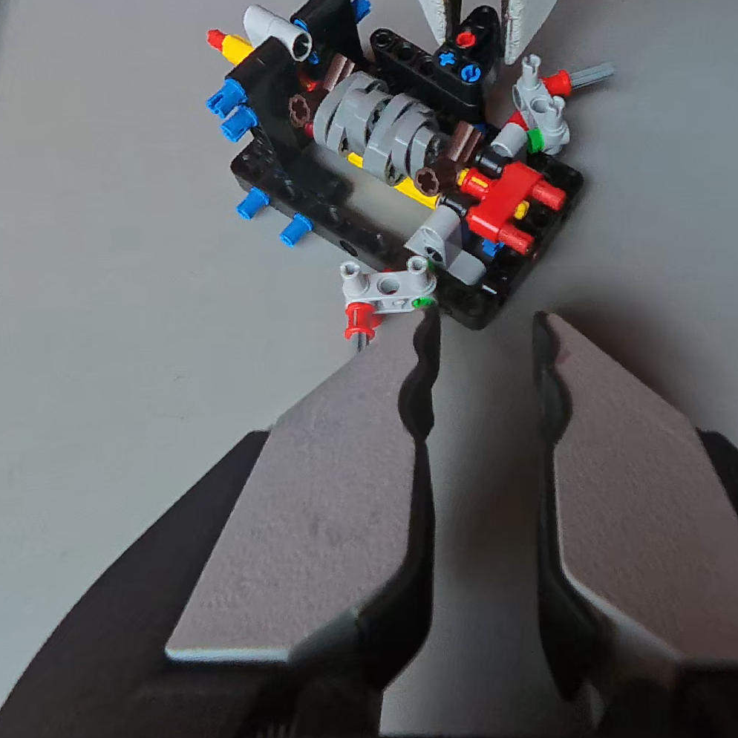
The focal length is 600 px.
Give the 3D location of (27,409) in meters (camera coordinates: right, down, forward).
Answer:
(-0.085, 0.011, 0.179)

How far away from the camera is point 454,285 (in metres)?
0.159

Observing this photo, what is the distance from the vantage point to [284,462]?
0.093m

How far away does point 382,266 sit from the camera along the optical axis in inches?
6.62

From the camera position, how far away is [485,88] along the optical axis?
6.22 inches

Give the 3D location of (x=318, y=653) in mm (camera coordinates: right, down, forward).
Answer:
(-4, 31, 67)

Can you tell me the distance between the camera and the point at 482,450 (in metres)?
0.153

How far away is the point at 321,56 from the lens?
0.544 feet

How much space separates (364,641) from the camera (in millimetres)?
69

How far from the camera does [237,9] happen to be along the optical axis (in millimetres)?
215

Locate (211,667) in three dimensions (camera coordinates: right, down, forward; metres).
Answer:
(-0.015, 0.031, 0.068)

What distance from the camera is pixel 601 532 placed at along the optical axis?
2.86 inches
